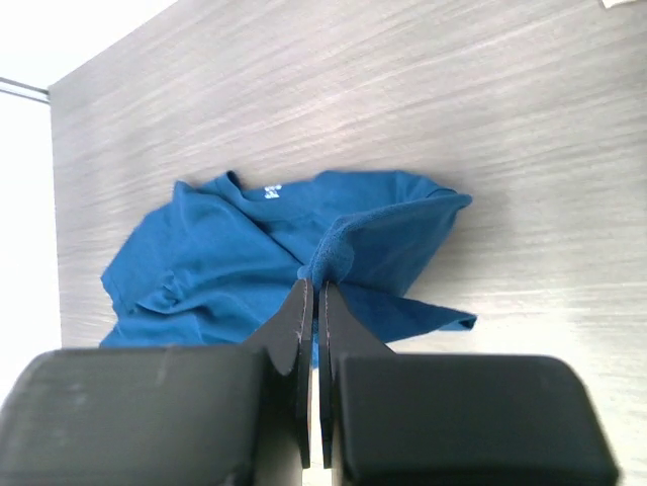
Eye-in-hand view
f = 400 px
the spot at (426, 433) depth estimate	3.1 centimetres
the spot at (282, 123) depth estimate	42.5 centimetres
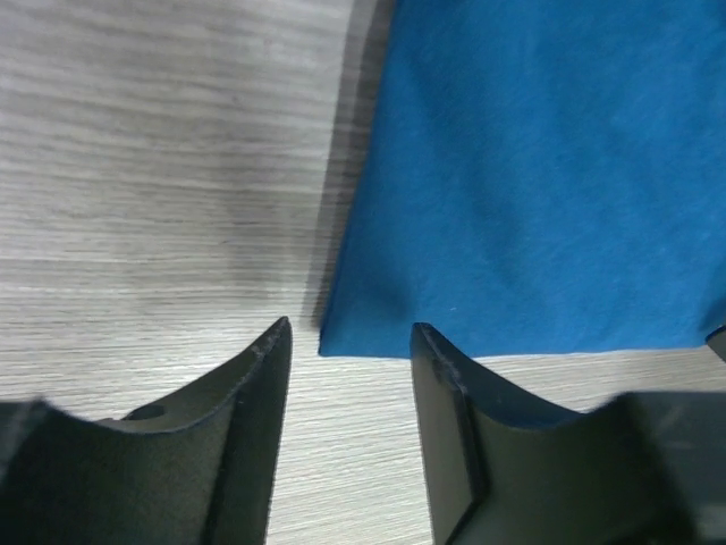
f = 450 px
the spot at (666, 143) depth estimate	17.2 centimetres
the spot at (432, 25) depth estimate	12.4 centimetres
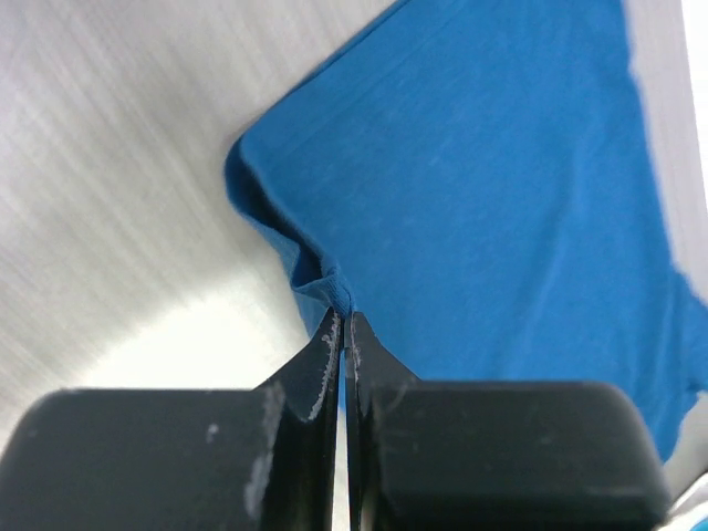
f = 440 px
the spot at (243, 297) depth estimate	25.8 centimetres
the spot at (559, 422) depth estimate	3.3 centimetres
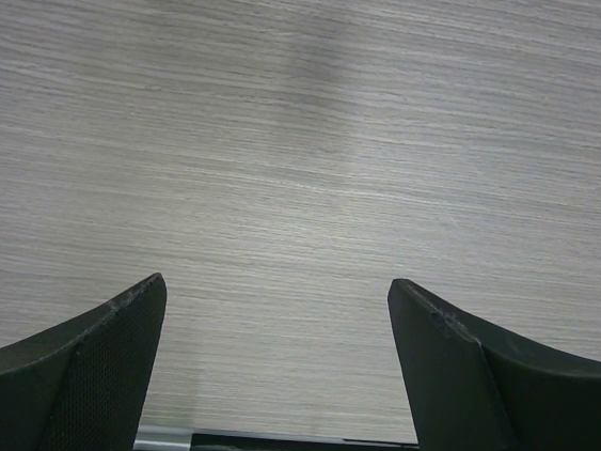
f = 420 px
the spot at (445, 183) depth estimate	27.5 centimetres
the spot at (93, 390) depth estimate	8.8 centimetres
